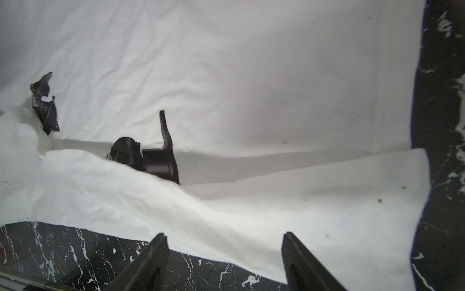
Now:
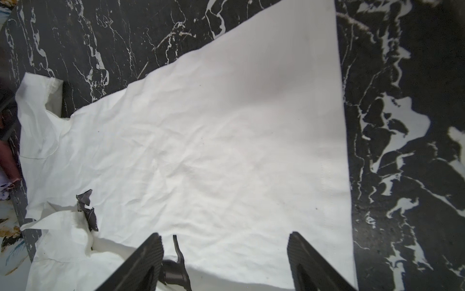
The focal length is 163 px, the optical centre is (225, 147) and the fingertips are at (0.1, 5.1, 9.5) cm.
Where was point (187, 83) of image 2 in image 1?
out of view
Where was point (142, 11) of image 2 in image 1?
out of view
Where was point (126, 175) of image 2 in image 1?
[99, 36]
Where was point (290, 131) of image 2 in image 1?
out of view
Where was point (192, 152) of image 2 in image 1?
out of view
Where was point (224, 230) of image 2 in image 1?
[232, 84]
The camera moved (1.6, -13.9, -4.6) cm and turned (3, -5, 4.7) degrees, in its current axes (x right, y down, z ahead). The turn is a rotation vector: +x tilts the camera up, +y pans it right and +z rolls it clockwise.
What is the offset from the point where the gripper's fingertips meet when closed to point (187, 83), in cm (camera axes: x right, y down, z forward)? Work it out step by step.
In image 1: out of view, so can't triangulate
Estimated depth ≈ 18.8 cm
Right of the camera ≈ -4.4 cm
Down from the camera ≈ -6.9 cm
From the fingertips = (right, down, depth) − fingertips = (-4.4, -6.9, 18.8) − (0.1, 5.1, 9.5) = (-4.5, -12.0, 9.3) cm
Would closing now pinch that exact spot? no
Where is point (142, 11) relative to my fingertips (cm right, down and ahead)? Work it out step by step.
In image 1: out of view, so can't triangulate
Estimated depth ≈ 19.9 cm
Right of the camera ≈ -10.1 cm
Down from the camera ≈ -15.5 cm
From the fingertips = (right, down, depth) − fingertips = (-10.1, -15.5, 19.9) − (0.1, 5.1, 9.5) = (-10.2, -20.6, 10.4) cm
Would closing now pinch that exact spot? no
